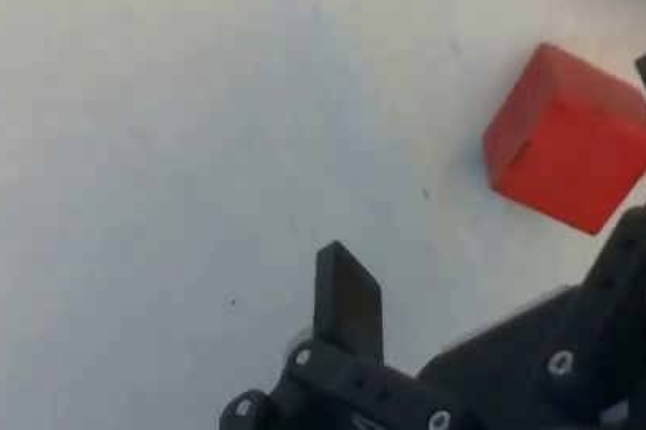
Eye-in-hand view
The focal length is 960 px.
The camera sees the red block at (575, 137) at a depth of 0.37 meters.
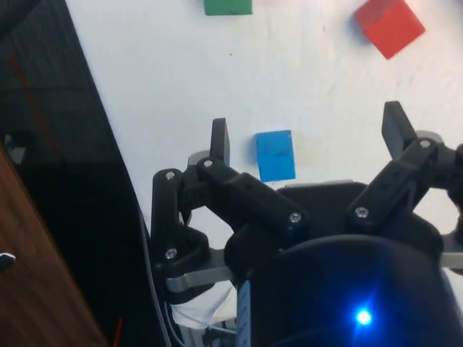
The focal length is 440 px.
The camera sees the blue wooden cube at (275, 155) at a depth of 0.59 meters.
